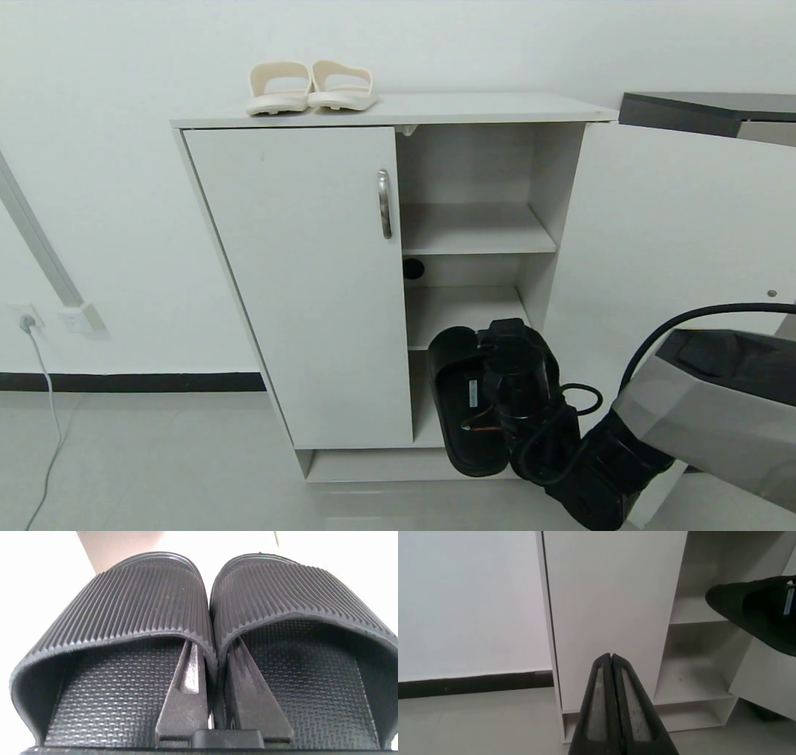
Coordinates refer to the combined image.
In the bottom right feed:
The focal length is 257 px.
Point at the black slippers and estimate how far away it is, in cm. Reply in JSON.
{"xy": [770, 604], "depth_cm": 30.2}
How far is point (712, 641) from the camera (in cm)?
67.4
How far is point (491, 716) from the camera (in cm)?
68.7
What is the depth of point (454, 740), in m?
0.636
